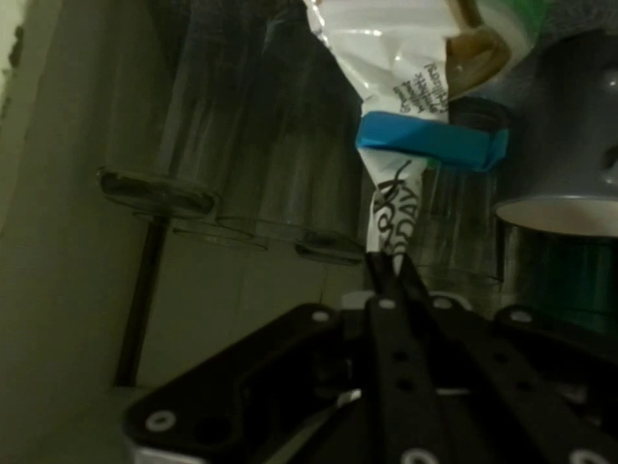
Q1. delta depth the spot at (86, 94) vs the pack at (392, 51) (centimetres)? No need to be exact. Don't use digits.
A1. seven centimetres

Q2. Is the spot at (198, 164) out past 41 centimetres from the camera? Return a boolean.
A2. false

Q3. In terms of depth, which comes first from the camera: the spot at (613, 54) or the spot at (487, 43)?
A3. the spot at (487, 43)

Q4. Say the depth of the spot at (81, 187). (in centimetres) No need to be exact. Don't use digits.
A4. twenty-four centimetres

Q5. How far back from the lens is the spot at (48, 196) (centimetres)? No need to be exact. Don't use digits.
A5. twenty centimetres

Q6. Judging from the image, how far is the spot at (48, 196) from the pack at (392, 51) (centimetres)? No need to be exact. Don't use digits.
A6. sixteen centimetres

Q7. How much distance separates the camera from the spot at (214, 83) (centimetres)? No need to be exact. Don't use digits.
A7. twenty-seven centimetres

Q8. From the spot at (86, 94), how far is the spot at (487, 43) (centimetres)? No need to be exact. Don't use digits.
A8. eighteen centimetres

